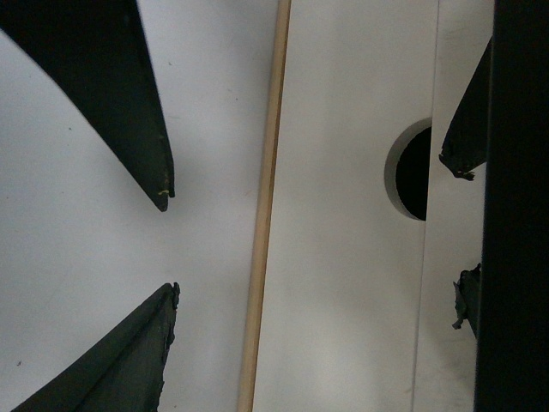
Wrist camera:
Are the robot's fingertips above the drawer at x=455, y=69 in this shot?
No.

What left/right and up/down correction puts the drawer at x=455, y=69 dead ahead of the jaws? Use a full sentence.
Centering the claw on the drawer at x=455, y=69 means moving it 0.054 m right and 0.053 m up.

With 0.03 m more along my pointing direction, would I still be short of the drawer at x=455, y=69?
yes

